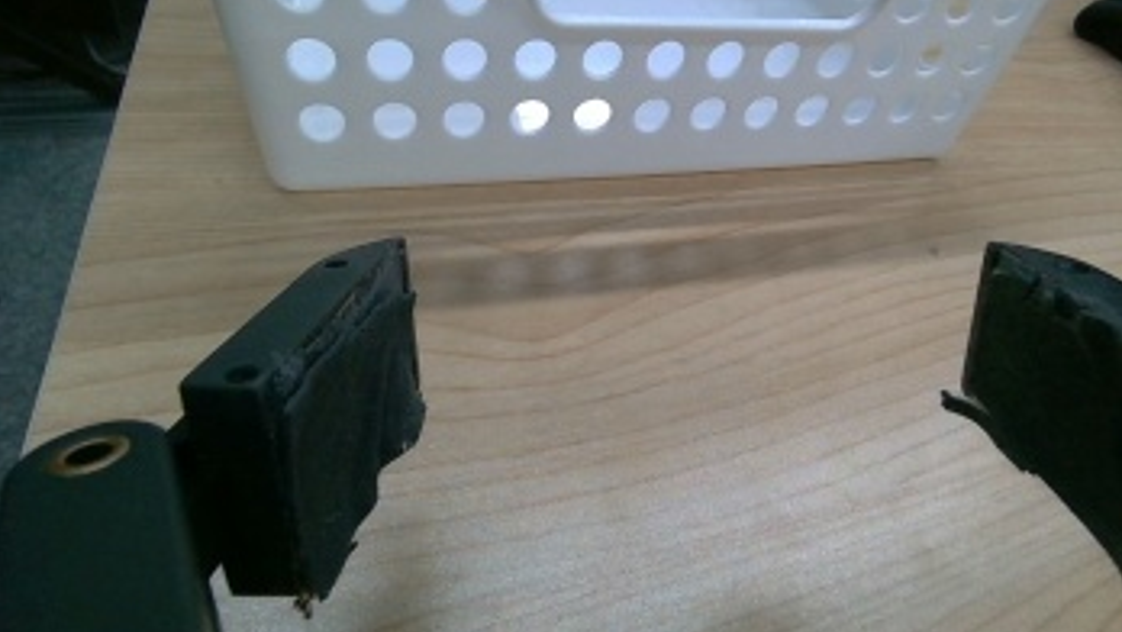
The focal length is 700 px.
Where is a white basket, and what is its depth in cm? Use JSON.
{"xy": [469, 49], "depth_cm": 14.5}
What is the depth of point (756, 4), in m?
0.266
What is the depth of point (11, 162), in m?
1.021
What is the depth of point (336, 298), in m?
0.077
